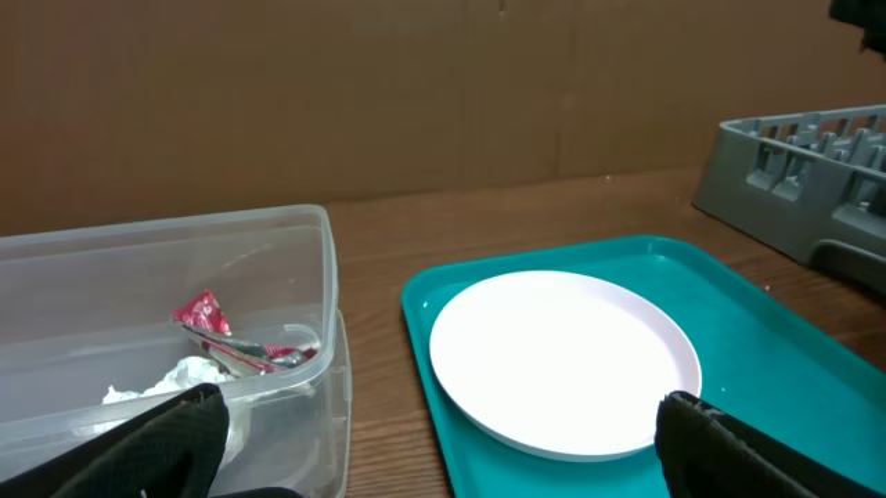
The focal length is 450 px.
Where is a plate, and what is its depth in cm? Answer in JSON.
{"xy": [561, 354], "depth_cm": 33.9}
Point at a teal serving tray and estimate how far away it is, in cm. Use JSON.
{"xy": [789, 381], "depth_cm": 31.7}
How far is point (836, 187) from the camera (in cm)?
41.9
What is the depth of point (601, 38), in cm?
57.4
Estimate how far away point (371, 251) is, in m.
0.492
